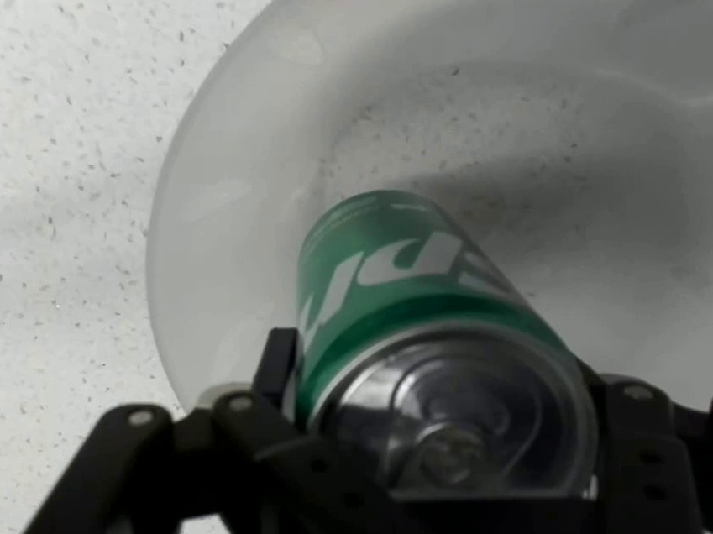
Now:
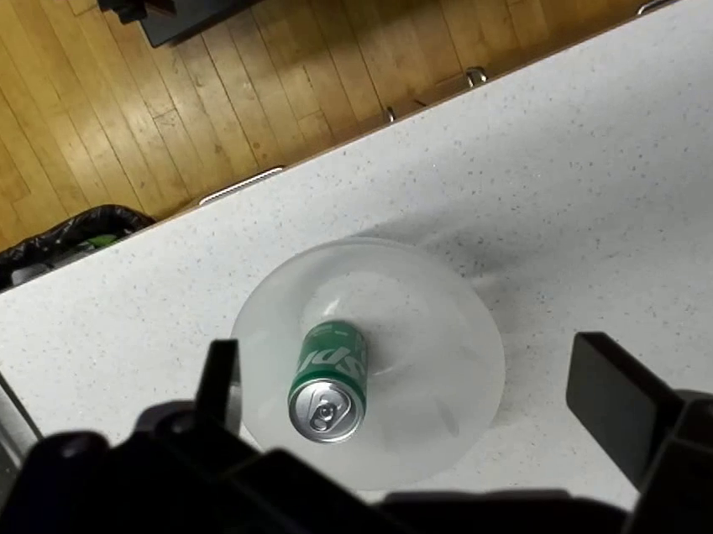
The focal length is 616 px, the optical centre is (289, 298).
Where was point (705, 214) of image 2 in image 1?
out of view
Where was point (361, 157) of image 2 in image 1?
out of view
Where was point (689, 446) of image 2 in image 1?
on the gripper
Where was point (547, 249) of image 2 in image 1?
out of view
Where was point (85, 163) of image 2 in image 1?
out of view
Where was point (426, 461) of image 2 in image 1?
hidden
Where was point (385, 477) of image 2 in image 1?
hidden
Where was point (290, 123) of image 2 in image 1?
out of view
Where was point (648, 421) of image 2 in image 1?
on the gripper
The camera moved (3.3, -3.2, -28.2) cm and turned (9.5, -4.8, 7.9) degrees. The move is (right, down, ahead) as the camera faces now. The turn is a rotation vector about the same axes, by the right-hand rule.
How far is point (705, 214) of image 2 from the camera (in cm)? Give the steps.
In image 1: out of view, so can't triangulate
Depth by eye ≈ 47.0 cm
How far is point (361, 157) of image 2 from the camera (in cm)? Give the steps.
In image 1: out of view, so can't triangulate
Depth by eye ≈ 48.4 cm
